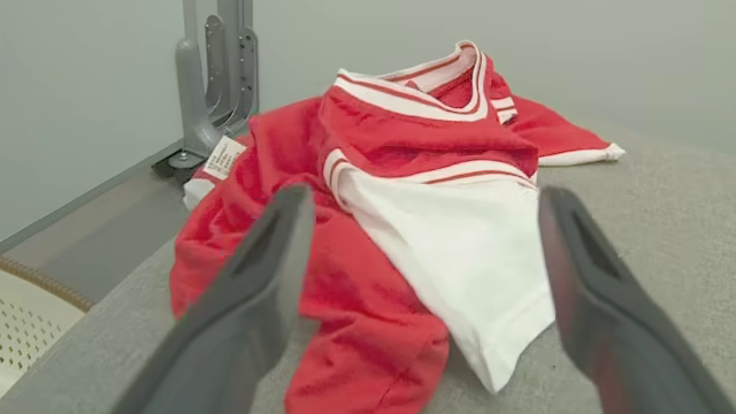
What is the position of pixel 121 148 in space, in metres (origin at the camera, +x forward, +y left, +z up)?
(0.757, 0.323, 0.077)

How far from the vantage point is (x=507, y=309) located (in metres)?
0.27

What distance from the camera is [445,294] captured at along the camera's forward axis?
0.24 meters

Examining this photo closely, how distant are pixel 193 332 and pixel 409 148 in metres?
0.24

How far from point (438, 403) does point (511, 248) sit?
8.2cm

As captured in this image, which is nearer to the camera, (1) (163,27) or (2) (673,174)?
(2) (673,174)

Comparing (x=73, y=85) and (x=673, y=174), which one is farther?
(x=73, y=85)

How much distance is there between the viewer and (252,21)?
0.85 m

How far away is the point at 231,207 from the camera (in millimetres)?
291

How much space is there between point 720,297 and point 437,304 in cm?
17.2

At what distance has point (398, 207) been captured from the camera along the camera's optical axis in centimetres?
26.6

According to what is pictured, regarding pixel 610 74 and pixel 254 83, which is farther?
pixel 254 83

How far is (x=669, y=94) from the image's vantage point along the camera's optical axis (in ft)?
2.27

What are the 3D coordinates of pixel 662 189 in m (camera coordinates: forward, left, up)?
(0.382, -0.207, 0.012)

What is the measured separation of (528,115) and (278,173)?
0.724 ft

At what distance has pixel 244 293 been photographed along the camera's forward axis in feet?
0.28

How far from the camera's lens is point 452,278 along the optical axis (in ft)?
0.83
